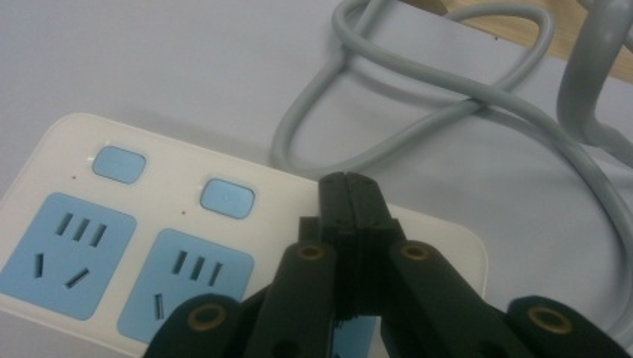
<question>Moving sideways, through which edge could the power strip leave the frame only after the longer trip: right or left?</question>
<answer>Right.</answer>
<question>To put the blue switch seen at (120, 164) at the image centre by sliding the object itself, should it move right or left?</question>
<answer>Right.</answer>
